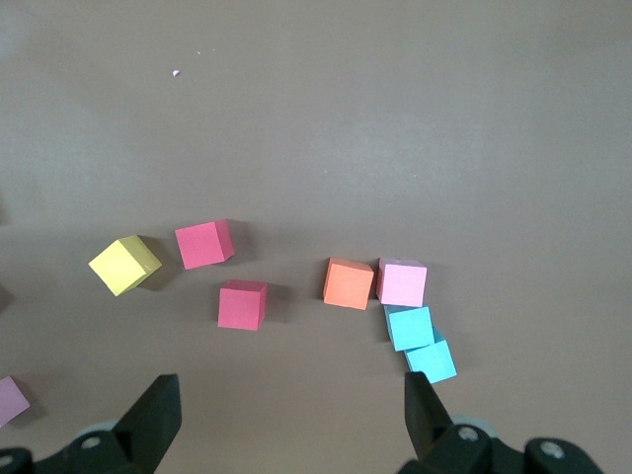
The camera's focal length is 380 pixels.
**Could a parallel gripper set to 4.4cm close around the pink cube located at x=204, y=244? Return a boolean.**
False

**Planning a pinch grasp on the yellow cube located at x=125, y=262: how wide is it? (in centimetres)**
7.7cm

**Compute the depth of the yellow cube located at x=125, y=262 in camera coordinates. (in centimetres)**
55.3cm

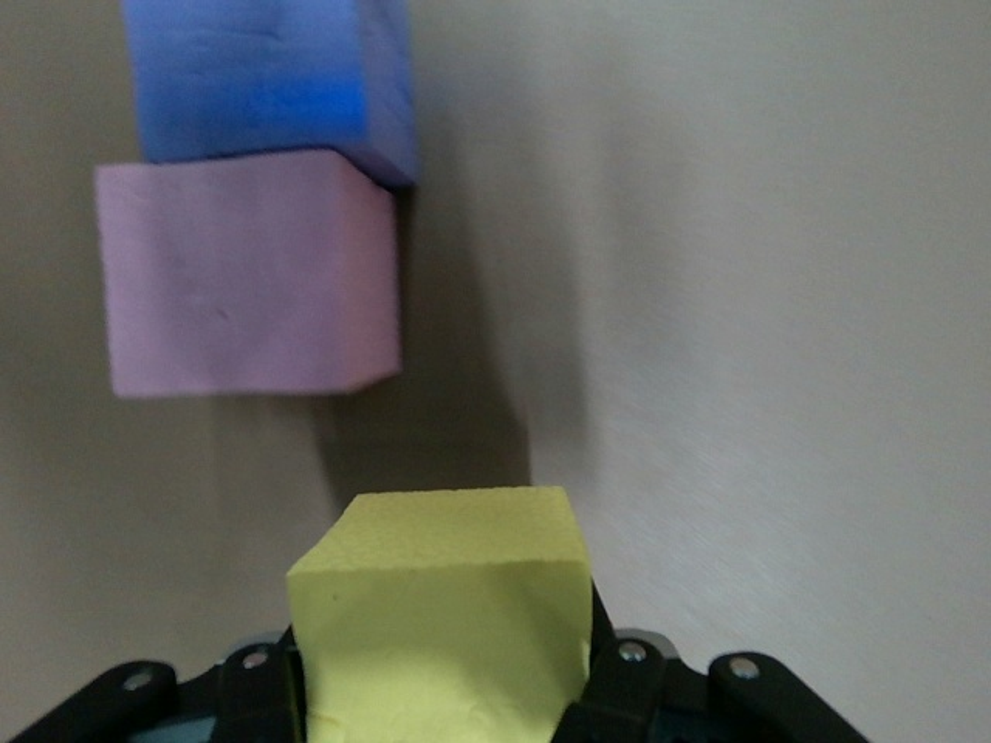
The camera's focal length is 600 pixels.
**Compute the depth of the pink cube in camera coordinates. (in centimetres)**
14.8cm

